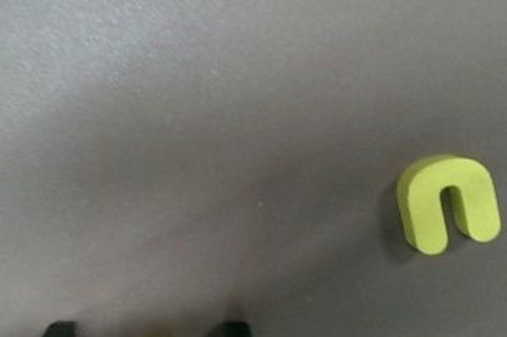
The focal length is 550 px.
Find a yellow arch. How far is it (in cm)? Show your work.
Pixel: (450, 202)
Endpoints: (399, 214), (494, 190)
Span in pixels = √((494 - 399)² + (214 - 190)²) = 98 px
Actual span ≈ 2.5 cm
Depth = focal length × actual span / span in pixels = 550 × 2.5 / 98 = 14.0 cm
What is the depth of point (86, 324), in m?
0.151
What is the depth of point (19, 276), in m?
0.150
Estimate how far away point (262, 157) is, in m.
0.148
